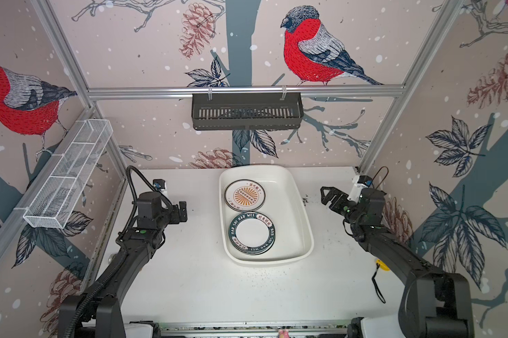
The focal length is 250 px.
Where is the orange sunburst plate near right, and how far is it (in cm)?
(241, 195), 111.7 cm
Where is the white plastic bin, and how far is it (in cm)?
(294, 242), 96.7 cm
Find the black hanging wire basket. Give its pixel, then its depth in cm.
(229, 116), 107.3 cm
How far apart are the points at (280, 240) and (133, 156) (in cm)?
79.7
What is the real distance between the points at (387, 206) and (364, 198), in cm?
49.9
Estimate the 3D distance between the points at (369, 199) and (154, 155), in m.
0.945
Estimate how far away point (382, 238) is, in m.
0.609
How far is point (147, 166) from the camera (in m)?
1.263
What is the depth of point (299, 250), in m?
0.957
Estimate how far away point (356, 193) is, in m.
1.151
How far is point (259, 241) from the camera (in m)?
0.948
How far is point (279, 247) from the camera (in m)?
0.955
